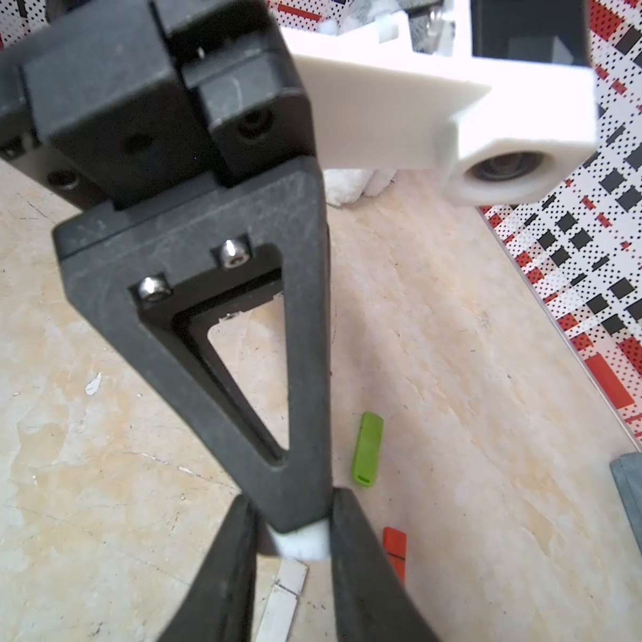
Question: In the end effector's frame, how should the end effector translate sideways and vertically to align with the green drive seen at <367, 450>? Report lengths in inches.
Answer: Right by 2.5 in, then down by 5.5 in

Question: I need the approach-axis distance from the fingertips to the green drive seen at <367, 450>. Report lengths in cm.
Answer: About 16.0 cm

